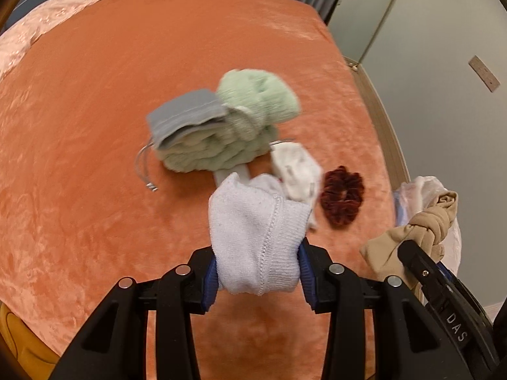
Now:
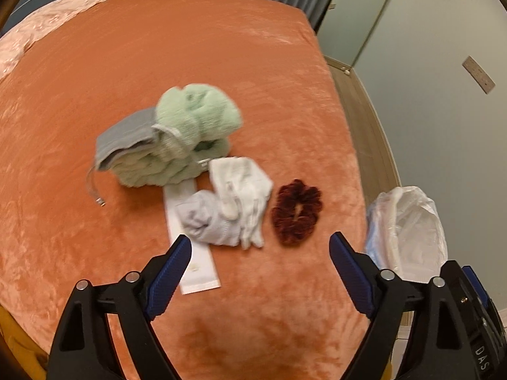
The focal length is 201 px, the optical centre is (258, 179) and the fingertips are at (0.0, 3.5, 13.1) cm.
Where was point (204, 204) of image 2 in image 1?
[272, 186]
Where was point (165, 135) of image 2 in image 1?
[236, 114]
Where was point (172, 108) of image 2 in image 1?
[242, 88]
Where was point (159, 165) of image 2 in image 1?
[217, 148]
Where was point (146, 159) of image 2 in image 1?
[207, 140]
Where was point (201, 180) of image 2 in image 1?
[254, 166]
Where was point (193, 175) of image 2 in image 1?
[248, 159]
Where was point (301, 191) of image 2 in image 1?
[346, 176]
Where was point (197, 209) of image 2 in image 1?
[266, 191]
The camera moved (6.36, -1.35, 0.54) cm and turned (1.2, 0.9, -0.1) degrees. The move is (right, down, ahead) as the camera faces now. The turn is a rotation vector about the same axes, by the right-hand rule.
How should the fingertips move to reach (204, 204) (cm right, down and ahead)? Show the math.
Same point in image 1: (272, 186)
Lens distortion: small
Without the rotation = (272, 186) rotated by (-1.2, -0.9, 0.1) degrees = (269, 190)
Parallax in x = 269 - 204 = 65 px
Pixels from centre = 269 - 258 = 11 px
Depth = (focal length × move right - pixels from centre × move ahead) / parallax = (201 × 6.36 - 11 × 0.54) / 65 = (1278.36 - 5.94) / 65 = 1272.42 / 65 = 19.6 cm
Right of the camera ≈ -5.4 cm
Down from the camera ≈ 2.5 cm
Offset = (right, down, depth) - fingertips = (-5.4, 2.5, 19.6) - (0.0, 3.5, 13.1) = (-5.4, -1.0, 6.5) cm
Is that point where the fingertips would close? no
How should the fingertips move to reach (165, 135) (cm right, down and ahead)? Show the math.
Same point in image 1: (236, 114)
Lens distortion: too large to triangulate
Depth ≈ 16.8 cm
Right of the camera ≈ -8.7 cm
Down from the camera ≈ -4.1 cm
Offset = (right, down, depth) - fingertips = (-8.7, -4.1, 16.8) - (0.0, 3.5, 13.1) = (-8.7, -7.6, 3.7) cm
Is that point where the fingertips would close? no
